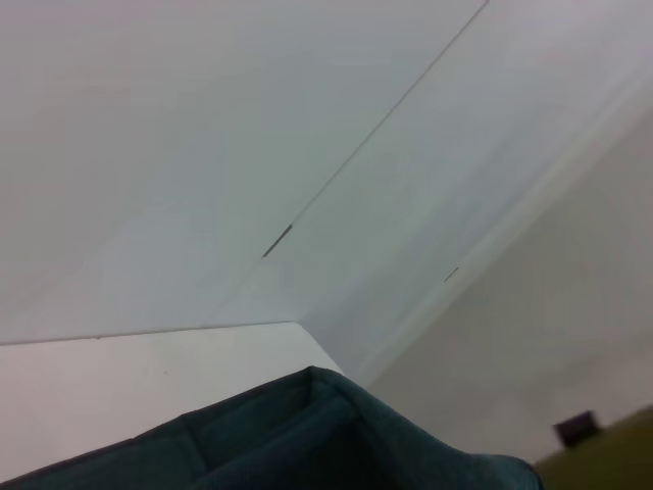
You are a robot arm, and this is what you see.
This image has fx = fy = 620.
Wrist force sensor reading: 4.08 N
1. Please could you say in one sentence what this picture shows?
The picture shows pale, mostly bare surfaces above a dark teal, fabric-like object, with a blurry olive-coloured object at the lower right.
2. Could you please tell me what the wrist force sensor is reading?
4.08 N
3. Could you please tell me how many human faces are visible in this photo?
There are no human faces visible in the photo.
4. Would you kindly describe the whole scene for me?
Most of the view is filled with plain, pale white and grey surfaces, marked by a thin diagonal line and a few short dark marks. Along the bottom is something dark teal that looks like fabric. In the lower right corner there is a blurry olive-coloured object with a small dark piece beside it.
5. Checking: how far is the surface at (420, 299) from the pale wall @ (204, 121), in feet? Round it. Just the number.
3
